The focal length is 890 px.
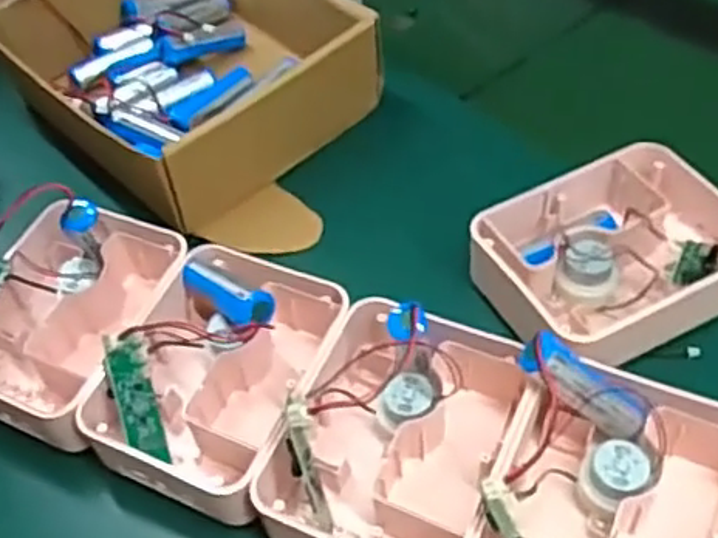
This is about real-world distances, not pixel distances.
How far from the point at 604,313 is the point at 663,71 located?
0.27 meters

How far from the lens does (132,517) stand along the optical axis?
43.7 cm

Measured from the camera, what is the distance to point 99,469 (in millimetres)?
447

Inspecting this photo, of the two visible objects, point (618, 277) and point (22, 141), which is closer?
point (618, 277)

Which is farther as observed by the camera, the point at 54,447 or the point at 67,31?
the point at 67,31

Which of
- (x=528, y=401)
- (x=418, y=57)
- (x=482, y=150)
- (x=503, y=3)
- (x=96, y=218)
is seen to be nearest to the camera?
(x=528, y=401)

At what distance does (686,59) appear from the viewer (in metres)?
0.67

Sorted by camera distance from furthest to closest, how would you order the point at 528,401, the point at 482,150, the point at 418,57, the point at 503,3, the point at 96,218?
the point at 503,3
the point at 418,57
the point at 482,150
the point at 96,218
the point at 528,401

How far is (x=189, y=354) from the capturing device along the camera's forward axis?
19.01 inches

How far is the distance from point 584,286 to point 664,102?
249mm

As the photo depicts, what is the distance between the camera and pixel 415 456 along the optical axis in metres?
0.43

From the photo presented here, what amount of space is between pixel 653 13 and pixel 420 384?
44.0 centimetres

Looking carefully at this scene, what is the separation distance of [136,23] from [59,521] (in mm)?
375

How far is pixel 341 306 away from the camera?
45.5 centimetres

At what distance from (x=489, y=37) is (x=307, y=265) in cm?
27.4

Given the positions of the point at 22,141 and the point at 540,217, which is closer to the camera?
the point at 540,217

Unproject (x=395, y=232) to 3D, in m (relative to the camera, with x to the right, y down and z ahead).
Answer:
(0.022, -0.022, 0.544)

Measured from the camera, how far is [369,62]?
1.891 ft

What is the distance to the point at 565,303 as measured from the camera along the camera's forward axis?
0.48 m

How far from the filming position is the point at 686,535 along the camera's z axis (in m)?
0.40

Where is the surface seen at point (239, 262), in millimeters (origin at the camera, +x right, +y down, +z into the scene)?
(-66, -4, 482)

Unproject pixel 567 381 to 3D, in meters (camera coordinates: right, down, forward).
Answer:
(0.092, 0.050, 0.405)

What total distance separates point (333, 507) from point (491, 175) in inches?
10.00
